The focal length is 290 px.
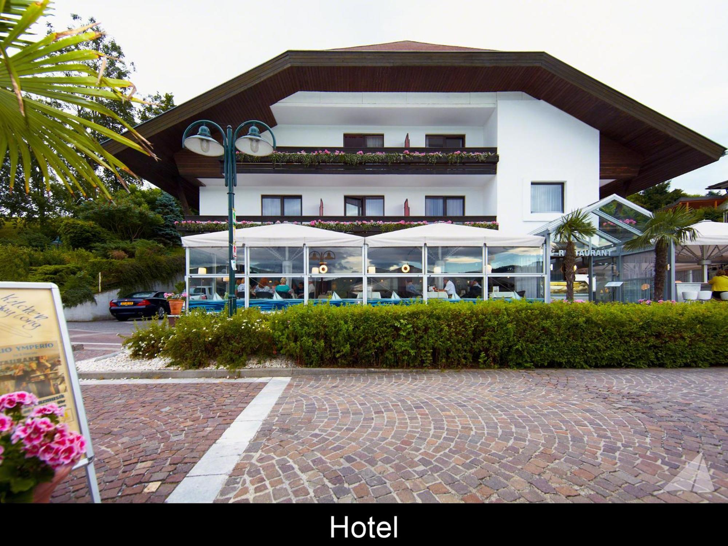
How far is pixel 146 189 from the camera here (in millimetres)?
31594

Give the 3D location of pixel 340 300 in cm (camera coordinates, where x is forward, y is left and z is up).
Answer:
(968, 79, -91)

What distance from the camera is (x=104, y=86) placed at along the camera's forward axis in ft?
6.84

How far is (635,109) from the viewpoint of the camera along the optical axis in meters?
13.6

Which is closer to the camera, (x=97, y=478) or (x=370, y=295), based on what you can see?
(x=97, y=478)

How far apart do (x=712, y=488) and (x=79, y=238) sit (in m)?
28.7

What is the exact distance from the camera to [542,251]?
10617 mm

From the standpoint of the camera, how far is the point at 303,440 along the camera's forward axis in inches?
114

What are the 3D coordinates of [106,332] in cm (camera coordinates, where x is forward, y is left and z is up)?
(1074, 957, -221)

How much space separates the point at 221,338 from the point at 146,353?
1802 mm

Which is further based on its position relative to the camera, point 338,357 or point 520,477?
point 338,357

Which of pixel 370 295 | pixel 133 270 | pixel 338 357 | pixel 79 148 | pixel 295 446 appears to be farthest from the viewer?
pixel 133 270

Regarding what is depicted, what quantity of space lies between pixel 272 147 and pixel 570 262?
33.7 feet

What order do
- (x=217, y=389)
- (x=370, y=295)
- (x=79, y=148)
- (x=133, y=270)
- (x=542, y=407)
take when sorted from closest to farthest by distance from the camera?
(x=79, y=148)
(x=542, y=407)
(x=217, y=389)
(x=370, y=295)
(x=133, y=270)

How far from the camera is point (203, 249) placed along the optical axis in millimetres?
10062

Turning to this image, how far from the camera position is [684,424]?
3188 mm

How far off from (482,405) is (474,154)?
14.2 meters

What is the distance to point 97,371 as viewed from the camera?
512 cm

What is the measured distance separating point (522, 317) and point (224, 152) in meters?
7.36

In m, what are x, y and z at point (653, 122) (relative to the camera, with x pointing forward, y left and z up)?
(13.66, -13.68, 7.12)

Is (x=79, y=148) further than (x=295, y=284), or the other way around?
(x=295, y=284)

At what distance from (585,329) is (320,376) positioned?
497 cm

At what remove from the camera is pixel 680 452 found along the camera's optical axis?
8.76 feet
